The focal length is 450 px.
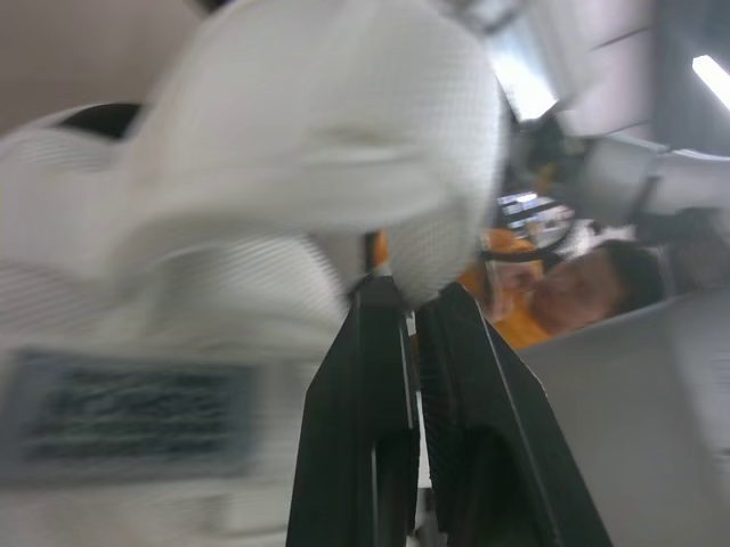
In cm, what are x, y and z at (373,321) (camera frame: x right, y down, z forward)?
(0.1, 0.8, 7.1)

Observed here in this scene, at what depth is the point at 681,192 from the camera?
12.16 inches

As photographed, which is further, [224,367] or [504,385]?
[224,367]

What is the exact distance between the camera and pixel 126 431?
78mm

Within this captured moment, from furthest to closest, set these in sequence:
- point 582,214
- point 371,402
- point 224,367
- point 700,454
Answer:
point 582,214 → point 700,454 → point 224,367 → point 371,402

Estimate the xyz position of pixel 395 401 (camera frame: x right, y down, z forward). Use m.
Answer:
(0.004, 0.018, 0.061)

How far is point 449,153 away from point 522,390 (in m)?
0.035

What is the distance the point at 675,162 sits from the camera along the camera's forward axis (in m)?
0.315

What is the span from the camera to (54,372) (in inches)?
3.00

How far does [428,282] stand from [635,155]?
320 mm

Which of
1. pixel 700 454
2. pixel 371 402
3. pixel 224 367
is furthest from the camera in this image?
pixel 700 454

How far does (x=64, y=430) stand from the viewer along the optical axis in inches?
2.91

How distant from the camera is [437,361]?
0.219 ft

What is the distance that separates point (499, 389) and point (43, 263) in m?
0.080

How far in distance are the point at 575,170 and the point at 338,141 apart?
12.44 inches

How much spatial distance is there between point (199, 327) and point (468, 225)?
5.5 cm

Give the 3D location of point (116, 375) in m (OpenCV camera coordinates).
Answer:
(-0.045, 0.019, 0.081)

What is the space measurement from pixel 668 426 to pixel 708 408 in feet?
0.074

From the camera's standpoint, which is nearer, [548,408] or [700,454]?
[548,408]

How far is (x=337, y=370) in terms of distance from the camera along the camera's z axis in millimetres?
65

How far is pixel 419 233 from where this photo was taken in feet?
0.229

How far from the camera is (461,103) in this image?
6.2cm

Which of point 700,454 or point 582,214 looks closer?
point 700,454
